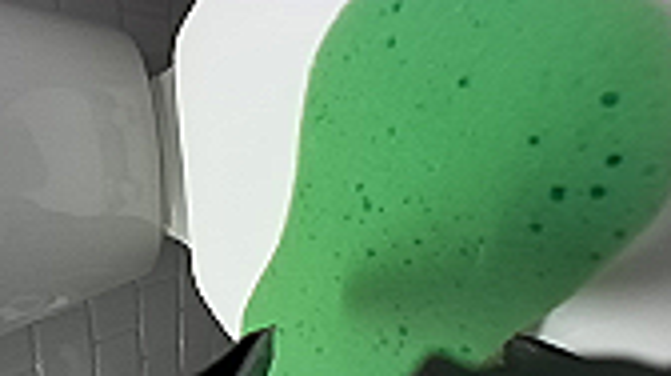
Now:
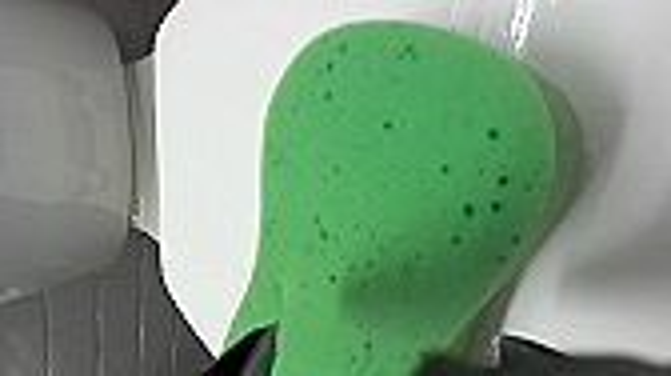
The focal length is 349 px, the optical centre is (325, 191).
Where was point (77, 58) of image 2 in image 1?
[107, 75]
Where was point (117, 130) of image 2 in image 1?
[147, 141]
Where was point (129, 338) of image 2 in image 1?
[170, 347]
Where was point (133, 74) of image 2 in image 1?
[158, 85]
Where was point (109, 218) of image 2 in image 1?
[143, 227]
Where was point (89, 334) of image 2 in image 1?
[133, 344]
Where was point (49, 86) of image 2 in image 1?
[83, 104]
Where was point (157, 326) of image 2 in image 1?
[196, 335]
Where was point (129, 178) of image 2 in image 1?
[160, 187]
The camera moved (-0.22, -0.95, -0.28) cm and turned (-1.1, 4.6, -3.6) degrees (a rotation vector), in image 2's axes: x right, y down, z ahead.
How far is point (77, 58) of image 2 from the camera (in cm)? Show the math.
In image 1: (107, 75)
Lens distortion: small
Without the rotation = (107, 75) rotated by (1.1, -4.6, 3.6) degrees = (73, 46)
Disparity in y = 46 − 58 = -12 px
Pixels from centre = 46 − 191 = -145 px
Depth = (focal length × move down − pixels from centre × move ahead) / disparity = (349 × (-0.95) − (-145) × (-0.28)) / (-12) = (-331.55 − 40.6) / (-12) = -372.15 / (-12) = 31.0 cm
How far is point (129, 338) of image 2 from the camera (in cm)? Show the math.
In image 1: (170, 347)
Lens distortion: small
Without the rotation = (170, 347) rotated by (1.1, -4.6, 3.6) degrees = (127, 334)
Disparity in y = 334 − 338 = -4 px, too small to triangulate
Estimated depth ≈ 73.3 cm
